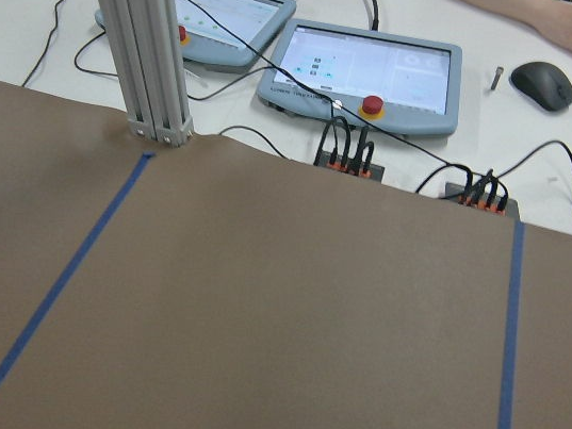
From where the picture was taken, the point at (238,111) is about 29.4 inches away.
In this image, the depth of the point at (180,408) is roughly 15.4 inches.
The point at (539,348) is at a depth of 17.1 inches.
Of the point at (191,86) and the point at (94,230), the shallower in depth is the point at (94,230).
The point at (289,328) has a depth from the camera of 17.1 inches.
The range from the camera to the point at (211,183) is 20.8 inches.
